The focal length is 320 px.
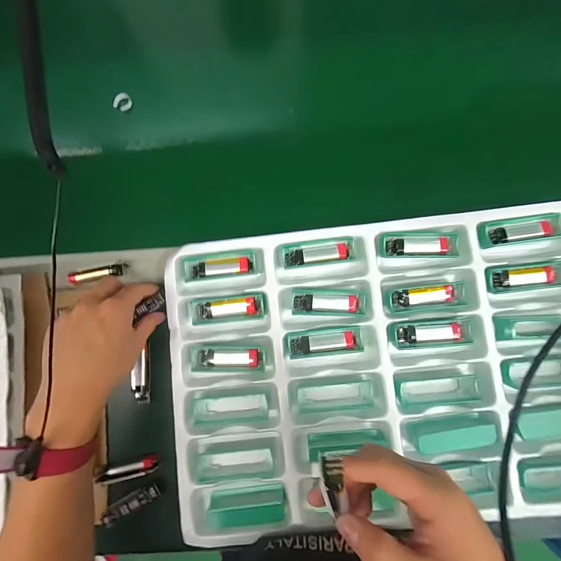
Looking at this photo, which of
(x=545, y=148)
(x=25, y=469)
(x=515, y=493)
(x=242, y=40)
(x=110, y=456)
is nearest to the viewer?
(x=25, y=469)

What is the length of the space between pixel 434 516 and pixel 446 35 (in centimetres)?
98.3

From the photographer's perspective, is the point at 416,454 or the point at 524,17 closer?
the point at 416,454

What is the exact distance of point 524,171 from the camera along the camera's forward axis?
656mm

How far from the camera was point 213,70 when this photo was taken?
3.169 ft

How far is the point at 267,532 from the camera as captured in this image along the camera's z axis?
322 mm

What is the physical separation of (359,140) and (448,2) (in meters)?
0.36

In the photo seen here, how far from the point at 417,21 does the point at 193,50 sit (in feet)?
2.01

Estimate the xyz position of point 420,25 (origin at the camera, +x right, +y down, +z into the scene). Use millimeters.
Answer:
(352, -641, 792)

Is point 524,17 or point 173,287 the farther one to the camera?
point 524,17

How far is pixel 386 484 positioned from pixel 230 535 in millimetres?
223

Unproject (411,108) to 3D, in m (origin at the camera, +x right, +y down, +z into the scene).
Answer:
(0.364, -0.480, 0.879)

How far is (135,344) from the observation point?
305 mm

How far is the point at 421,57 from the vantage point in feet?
2.68

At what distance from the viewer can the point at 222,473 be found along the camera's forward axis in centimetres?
33.2

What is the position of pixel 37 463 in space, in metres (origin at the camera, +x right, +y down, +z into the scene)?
(-0.181, 0.136, 0.235)

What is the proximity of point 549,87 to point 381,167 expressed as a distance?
42.6 centimetres

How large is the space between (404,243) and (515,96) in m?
0.59

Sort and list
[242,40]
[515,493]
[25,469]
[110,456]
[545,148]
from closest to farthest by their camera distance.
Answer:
[25,469] → [515,493] → [110,456] → [545,148] → [242,40]

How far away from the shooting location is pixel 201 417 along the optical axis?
342mm

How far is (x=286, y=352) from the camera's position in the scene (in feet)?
1.13

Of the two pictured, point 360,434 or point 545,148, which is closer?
point 360,434

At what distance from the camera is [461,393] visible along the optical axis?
33.9 cm
